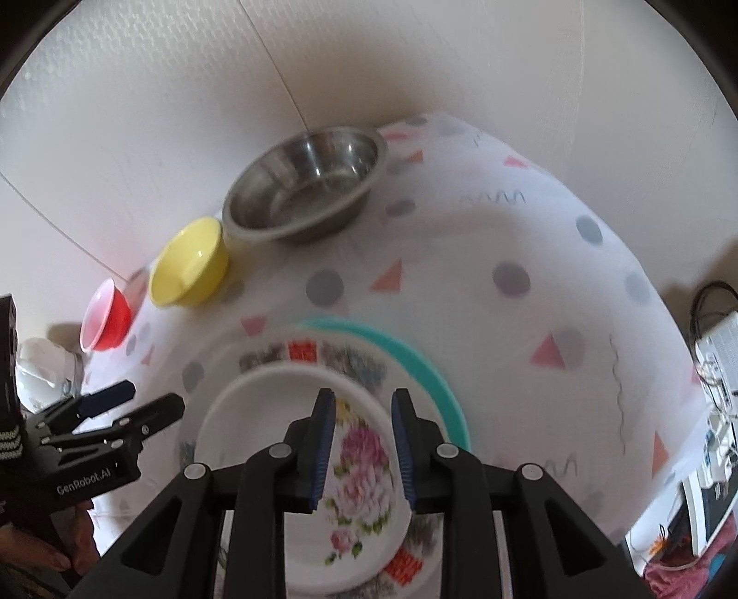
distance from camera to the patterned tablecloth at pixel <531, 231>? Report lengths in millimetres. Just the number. 220
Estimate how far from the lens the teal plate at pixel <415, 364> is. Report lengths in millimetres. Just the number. 182
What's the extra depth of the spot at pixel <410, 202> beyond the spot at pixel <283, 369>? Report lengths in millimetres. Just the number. 104
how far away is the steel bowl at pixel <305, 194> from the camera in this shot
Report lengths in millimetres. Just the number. 317
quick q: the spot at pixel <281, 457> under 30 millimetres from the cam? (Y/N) N
